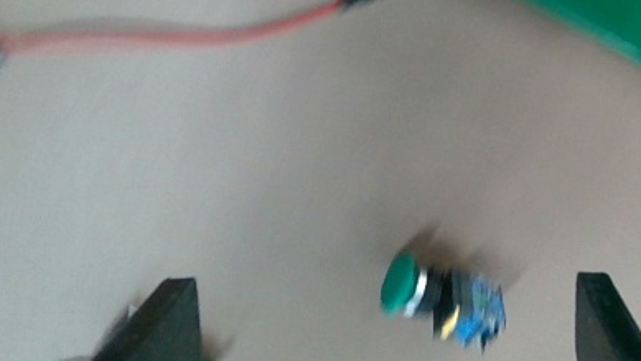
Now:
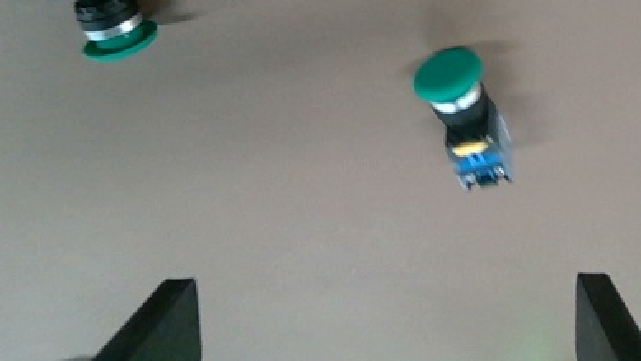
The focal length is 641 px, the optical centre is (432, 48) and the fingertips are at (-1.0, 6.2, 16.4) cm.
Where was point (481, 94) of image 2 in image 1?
[430, 277]
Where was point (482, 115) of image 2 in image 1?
[443, 293]
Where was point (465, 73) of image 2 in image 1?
[405, 272]
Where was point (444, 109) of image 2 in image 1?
[409, 310]
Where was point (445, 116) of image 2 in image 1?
[418, 312]
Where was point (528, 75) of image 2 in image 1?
[463, 237]
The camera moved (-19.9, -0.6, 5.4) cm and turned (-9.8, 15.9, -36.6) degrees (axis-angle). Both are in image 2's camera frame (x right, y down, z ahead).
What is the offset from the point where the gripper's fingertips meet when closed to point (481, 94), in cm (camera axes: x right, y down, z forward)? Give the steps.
In image 1: (430, 277)
Lens distortion: small
Without the rotation = (430, 277) rotated by (9.8, -15.9, 36.6) degrees = (154, 74)
Parallax in x = 154 - 481 = -327 px
Pixels from centre = 154 - 432 = -278 px
Depth = (focal length · move right - pixels from centre · move ahead) / parallax = (641 · (-19.9) - (-278) · 5.4) / (-327) = (-12755.9 - (-1501.2)) / (-327) = -11254.7 / (-327) = 34.4 cm
Right of the camera = (x - centre x) · depth / focal length = (481 - 432) · 34.4 / 641 = 2.6 cm
Down from the camera = (y - centre y) · depth / focal length = (94 - 48) · 34.4 / 641 = 2.5 cm
Offset = (right, down, depth) - fingertips = (2.6, 2.5, 34.4) - (-1.0, 6.2, 16.4) = (3.6, -3.7, 18.0) cm
Would closing now pinch that exact spot? no
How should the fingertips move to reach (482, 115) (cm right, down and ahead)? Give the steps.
In image 1: (443, 293)
Lens distortion: small
Without the rotation = (443, 293) rotated by (9.8, -15.9, 36.6) degrees = (157, 94)
Parallax in x = 157 - 482 = -325 px
Pixels from centre = 157 - 432 = -275 px
Depth = (focal length · move right - pixels from centre · move ahead) / parallax = (641 · (-19.9) - (-275) · 5.4) / (-325) = (-12755.9 - (-1485)) / (-325) = -11270.9 / (-325) = 34.7 cm
Right of the camera = (x - centre x) · depth / focal length = (482 - 432) · 34.7 / 641 = 2.7 cm
Down from the camera = (y - centre y) · depth / focal length = (115 - 48) · 34.7 / 641 = 3.6 cm
Offset = (right, down, depth) - fingertips = (2.7, 3.6, 34.7) - (-1.0, 6.2, 16.4) = (3.7, -2.6, 18.3) cm
Would closing now pinch that exact spot? no
